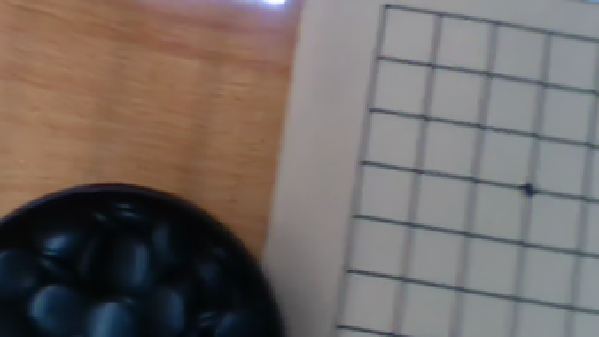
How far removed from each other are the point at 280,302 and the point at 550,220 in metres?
0.118

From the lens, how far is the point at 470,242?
34.2 cm

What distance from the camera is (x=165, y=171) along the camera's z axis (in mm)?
324

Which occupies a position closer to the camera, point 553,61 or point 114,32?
point 114,32

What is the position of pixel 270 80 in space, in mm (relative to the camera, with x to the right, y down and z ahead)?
(-12, -37, 336)

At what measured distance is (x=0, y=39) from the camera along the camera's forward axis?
317mm

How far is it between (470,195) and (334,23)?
9.2 cm

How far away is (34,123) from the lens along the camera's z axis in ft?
1.037

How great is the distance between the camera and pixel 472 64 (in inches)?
13.81

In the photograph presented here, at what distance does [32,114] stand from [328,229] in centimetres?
13.0

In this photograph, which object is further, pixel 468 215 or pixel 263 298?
pixel 468 215

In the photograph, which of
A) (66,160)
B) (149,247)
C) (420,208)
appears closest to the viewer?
(149,247)

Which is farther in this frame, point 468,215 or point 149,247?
point 468,215

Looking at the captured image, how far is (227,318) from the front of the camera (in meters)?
0.292

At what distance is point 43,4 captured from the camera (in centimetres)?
32.2

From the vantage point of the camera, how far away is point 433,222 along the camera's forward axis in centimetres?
34.0

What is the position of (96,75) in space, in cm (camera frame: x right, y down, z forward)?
(-8.4, -3.8, 32.3)

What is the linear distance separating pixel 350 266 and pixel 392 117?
65 millimetres

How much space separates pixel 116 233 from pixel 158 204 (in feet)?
0.064

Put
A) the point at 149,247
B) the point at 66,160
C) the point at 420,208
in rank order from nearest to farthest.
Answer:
1. the point at 149,247
2. the point at 66,160
3. the point at 420,208

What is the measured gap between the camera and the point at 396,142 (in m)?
0.342

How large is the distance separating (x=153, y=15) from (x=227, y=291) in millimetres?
121

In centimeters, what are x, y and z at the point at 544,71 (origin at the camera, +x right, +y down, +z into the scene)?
(10.3, -4.1, 35.6)
